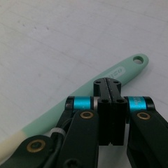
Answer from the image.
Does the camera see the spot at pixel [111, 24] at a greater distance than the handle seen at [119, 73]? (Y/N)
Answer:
Y
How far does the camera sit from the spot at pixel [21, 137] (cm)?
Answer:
It's roughly 9.5 cm from the lens.
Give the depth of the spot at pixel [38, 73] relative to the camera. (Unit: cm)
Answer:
It's about 13.4 cm away.
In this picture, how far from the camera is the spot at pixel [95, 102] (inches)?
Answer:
Roughly 3.1 in.
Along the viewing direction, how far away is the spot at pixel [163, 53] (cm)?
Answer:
It's 12.5 cm away.
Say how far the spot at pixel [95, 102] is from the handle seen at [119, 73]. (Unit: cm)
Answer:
~3.2 cm
